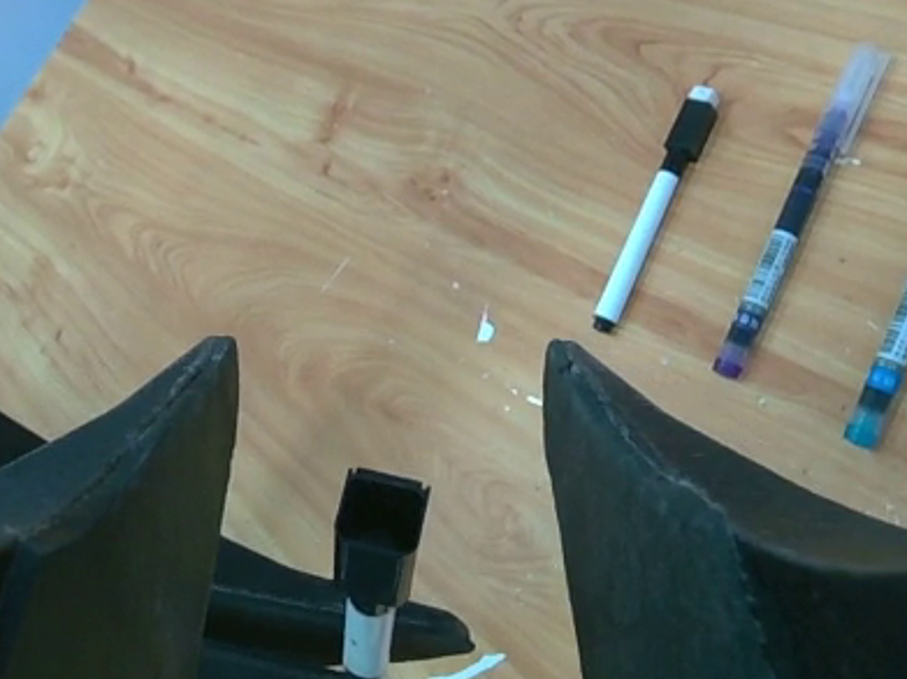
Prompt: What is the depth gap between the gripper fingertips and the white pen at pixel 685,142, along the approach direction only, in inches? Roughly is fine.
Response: 7 inches along the approach axis.

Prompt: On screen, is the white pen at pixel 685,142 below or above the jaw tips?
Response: In the 2D image, the white pen at pixel 685,142 is above the jaw tips.

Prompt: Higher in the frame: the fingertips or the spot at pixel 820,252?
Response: In the frame, the spot at pixel 820,252 appears higher than the fingertips.

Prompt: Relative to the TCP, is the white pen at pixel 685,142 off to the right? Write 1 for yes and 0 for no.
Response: 1

